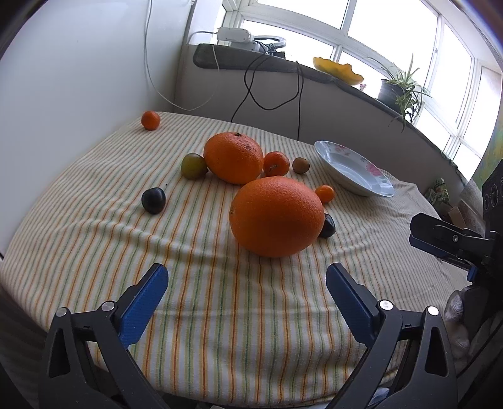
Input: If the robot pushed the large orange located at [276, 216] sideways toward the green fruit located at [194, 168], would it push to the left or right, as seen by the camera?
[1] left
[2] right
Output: 1
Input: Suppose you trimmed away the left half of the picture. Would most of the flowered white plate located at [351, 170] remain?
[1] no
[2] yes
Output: 2
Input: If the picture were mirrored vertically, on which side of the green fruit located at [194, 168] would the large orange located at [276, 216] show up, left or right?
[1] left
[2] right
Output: 2
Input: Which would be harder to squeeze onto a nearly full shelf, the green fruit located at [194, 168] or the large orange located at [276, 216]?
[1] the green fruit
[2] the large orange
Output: 2
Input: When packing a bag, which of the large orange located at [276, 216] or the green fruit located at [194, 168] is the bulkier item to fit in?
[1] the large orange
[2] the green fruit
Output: 1
